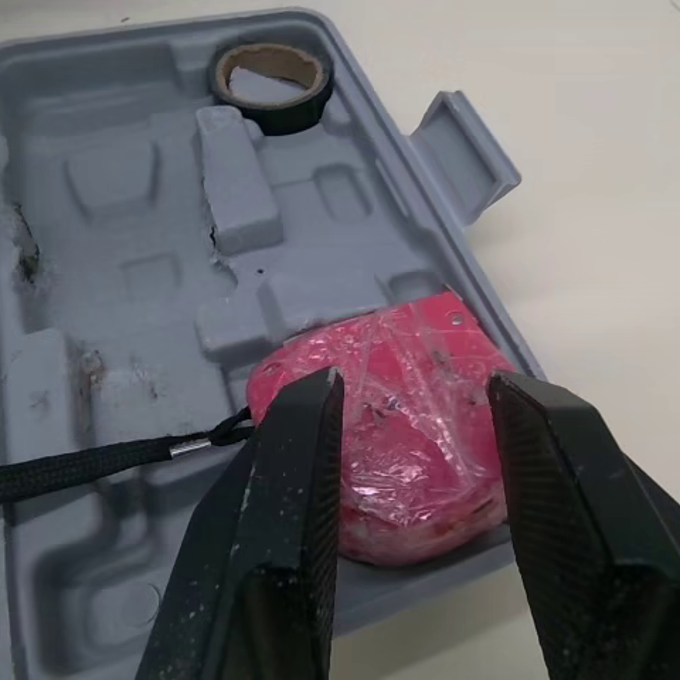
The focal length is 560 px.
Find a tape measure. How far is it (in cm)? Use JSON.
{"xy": [410, 427], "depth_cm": 11.8}
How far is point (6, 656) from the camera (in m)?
0.100
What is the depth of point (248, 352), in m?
0.142
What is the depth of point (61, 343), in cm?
13.3
